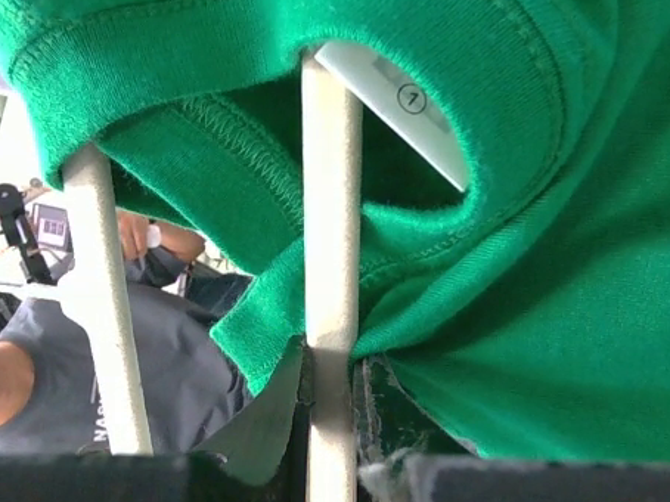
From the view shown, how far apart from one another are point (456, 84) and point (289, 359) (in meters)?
0.060

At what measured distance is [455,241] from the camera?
0.116 m

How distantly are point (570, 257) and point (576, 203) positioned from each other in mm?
13

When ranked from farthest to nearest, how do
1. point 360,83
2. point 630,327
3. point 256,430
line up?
1. point 630,327
2. point 360,83
3. point 256,430

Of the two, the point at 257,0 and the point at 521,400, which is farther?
the point at 521,400

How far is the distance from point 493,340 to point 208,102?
0.084 metres

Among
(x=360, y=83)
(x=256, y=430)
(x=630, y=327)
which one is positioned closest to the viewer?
(x=256, y=430)

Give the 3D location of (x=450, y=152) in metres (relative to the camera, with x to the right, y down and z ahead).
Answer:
(0.021, -0.018, 0.108)

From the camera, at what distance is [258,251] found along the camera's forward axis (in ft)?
0.474

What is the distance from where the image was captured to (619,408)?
0.456 ft

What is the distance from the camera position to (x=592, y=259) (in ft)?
0.415

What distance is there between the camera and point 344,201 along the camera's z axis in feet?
0.382

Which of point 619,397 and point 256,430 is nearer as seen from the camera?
point 256,430

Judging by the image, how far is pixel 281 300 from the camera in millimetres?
137

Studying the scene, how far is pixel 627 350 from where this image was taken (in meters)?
0.132

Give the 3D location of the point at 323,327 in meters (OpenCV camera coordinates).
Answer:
(-0.002, 0.017, 0.126)

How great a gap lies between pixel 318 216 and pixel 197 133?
35 mm

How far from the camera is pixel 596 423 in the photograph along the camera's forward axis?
14.0 centimetres

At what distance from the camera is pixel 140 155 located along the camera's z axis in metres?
0.128

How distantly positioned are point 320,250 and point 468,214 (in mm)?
31

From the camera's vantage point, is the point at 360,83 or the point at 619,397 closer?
the point at 360,83

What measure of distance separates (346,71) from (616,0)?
48 mm

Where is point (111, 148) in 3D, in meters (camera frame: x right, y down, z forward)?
(-0.048, -0.022, 0.126)
